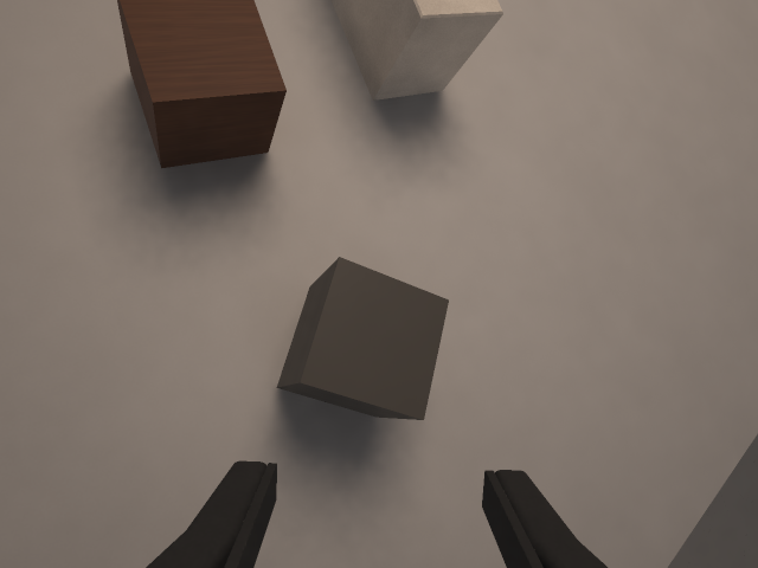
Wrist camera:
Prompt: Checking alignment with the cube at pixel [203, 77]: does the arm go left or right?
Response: Left

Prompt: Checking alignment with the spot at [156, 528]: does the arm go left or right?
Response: Left

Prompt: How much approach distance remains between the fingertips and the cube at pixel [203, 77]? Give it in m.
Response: 0.060 metres

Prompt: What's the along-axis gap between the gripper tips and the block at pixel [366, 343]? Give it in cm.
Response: 4.6 centimetres

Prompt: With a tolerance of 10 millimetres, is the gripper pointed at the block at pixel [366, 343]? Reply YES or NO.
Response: NO

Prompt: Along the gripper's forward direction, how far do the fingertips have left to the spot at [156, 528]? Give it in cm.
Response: 4.3 centimetres

